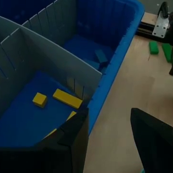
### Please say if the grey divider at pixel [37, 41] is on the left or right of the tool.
Left for the grey divider at pixel [37, 41].

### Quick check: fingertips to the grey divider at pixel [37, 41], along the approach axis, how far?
Approx. 11.7 inches.

